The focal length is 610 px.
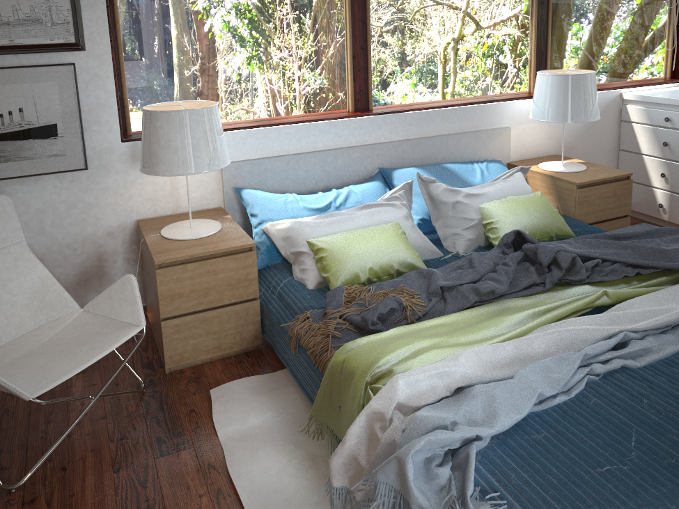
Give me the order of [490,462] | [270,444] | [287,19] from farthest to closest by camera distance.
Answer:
[287,19] > [270,444] > [490,462]

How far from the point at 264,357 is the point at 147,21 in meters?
1.72

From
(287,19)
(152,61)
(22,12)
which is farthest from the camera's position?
(287,19)

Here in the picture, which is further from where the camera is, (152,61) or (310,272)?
(152,61)

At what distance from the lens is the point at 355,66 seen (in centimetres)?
340

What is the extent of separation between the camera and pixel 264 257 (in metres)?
2.97

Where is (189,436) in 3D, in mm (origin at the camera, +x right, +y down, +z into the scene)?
(-539, 642, 2336)

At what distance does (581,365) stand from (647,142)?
8.76 feet

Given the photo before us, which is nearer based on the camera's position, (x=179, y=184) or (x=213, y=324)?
(x=213, y=324)

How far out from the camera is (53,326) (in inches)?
99.4

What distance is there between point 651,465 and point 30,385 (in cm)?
185

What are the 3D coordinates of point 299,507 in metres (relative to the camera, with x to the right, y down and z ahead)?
(-0.12, 0.75, 1.98)

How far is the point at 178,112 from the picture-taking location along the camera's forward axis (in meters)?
2.50

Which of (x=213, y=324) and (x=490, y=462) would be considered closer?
(x=490, y=462)

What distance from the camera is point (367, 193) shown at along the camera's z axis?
10.7 ft

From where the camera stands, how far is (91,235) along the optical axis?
9.81ft

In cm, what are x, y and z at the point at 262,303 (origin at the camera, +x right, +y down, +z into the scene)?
(-35, 21, 284)

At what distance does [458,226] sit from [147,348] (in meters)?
1.60

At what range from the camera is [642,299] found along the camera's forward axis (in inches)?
94.5

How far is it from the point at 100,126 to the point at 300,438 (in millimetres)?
1683

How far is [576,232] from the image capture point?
3262 millimetres

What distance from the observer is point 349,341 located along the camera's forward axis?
2303 mm

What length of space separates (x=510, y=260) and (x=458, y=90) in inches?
63.7
